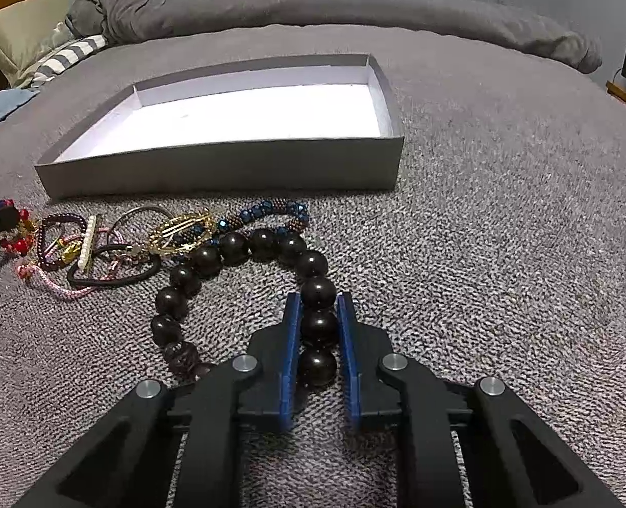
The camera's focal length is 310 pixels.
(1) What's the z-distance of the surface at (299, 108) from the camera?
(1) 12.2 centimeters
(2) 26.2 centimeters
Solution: 2
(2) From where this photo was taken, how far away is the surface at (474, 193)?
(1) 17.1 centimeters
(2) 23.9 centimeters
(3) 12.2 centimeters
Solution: 1
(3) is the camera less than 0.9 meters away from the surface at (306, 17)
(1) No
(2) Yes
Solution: 2
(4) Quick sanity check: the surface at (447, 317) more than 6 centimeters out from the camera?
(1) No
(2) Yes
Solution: 2
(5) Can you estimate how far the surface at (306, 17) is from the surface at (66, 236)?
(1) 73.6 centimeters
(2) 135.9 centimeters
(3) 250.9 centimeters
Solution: 1
